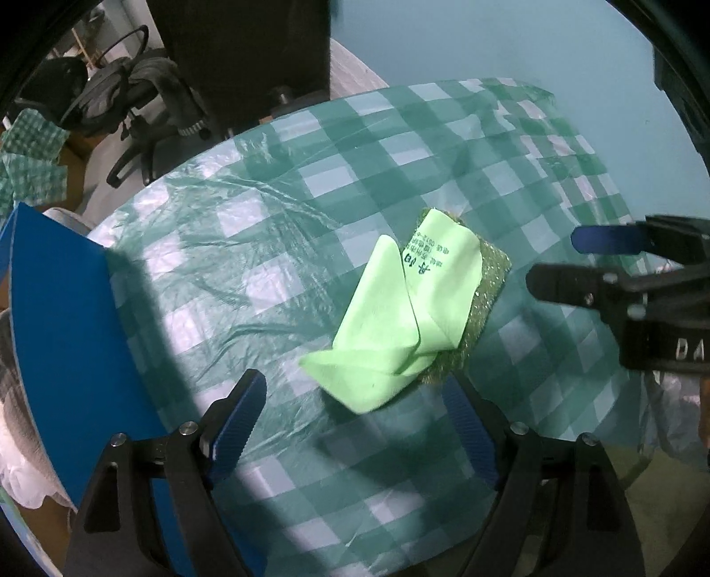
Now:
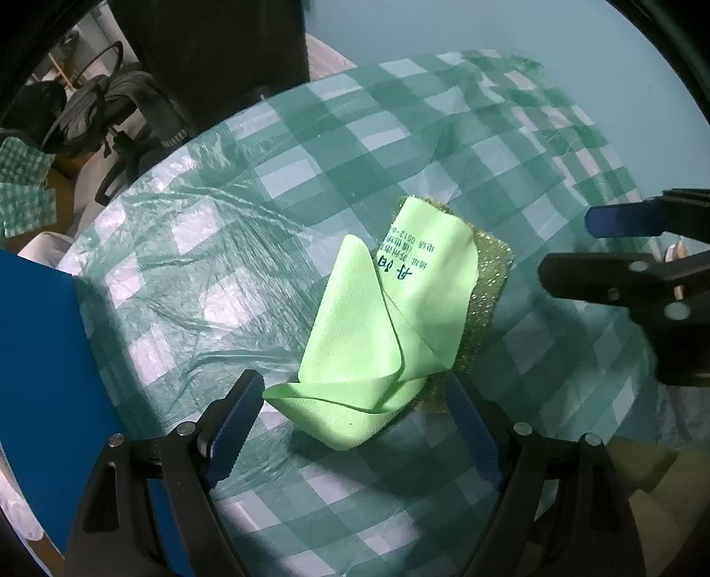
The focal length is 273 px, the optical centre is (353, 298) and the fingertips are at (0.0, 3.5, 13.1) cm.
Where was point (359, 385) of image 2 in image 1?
[384, 353]
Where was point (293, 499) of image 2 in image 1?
[311, 463]
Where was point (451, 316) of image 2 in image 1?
[459, 306]
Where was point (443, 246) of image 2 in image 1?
[455, 251]
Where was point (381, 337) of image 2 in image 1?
[403, 316]
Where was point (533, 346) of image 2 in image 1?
[523, 341]
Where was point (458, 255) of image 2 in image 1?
[466, 259]
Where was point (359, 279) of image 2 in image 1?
[389, 269]
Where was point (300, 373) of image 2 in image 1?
[335, 341]
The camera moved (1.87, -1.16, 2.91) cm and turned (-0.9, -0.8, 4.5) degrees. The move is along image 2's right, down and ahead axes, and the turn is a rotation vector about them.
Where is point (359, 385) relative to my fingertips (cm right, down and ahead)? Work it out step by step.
Match in image 1: (384, 353)
Lens distortion: small
With the camera's turn undone = (384, 353) rotated by (0.9, 0.8, -4.5) degrees = (392, 346)
Parallax in y = 346 - 385 = -39 px
Pixels from centre = 346 - 298 = 48 px
Depth = (focal length * move down - pixels from centre * move ahead) / parallax = (273 * (-1.16) - 48 * 2.91) / (-39) = (-316.68 - 139.68) / (-39) = -456.36 / (-39) = 11.7 cm
Right of the camera ~ 0.3 cm
Down from the camera ~ 3.9 cm
From the fingertips = (right, down, depth) - fingertips = (0.3, 3.9, 11.7) - (0.0, 3.5, 13.1) = (0.3, 0.4, -1.4) cm
Is that point where the fingertips would close? yes
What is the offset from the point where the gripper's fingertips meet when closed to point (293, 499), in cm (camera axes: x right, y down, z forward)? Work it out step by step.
Match in image 1: (311, 463)
Lens distortion: too large to triangulate
Estimated depth ~ 12.7 cm
Right of the camera ~ -3.5 cm
Down from the camera ~ 11.9 cm
From the fingertips = (right, down, depth) - fingertips = (-3.5, 11.9, 12.7) - (0.0, 3.5, 13.1) = (-3.5, 8.4, -0.4) cm
Is that point where the fingertips would close? no
